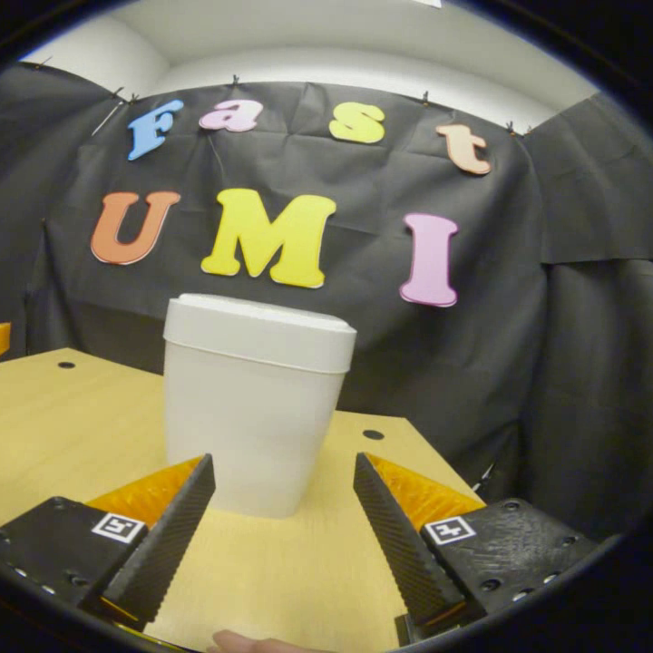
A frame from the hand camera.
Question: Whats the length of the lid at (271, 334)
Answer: 191mm.

